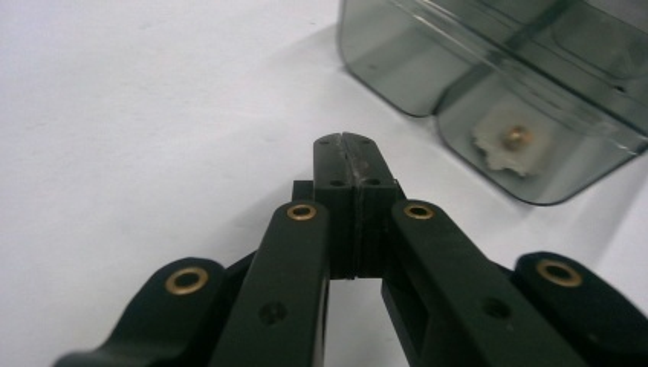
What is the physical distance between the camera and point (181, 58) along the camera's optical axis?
16.2 centimetres

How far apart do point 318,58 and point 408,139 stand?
0.065m

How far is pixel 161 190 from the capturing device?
4.88 inches

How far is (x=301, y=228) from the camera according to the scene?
0.073m

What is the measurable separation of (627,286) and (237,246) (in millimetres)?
147

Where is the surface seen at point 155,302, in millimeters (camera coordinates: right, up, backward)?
(-28, -20, -55)

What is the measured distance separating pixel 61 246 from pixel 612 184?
0.731ft

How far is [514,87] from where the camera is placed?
176 millimetres

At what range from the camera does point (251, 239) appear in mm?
118

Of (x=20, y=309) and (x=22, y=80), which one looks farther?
(x=22, y=80)

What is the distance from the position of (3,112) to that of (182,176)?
8.0 cm

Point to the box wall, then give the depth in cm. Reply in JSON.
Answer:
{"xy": [473, 84], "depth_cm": 17.3}

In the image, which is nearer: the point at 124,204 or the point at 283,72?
the point at 124,204

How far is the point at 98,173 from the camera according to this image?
0.409 ft

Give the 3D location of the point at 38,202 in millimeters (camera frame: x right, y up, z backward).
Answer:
(-101, -7, -116)

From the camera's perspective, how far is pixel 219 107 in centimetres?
14.8

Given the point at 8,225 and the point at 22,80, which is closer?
the point at 8,225

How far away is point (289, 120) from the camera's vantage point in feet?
0.489
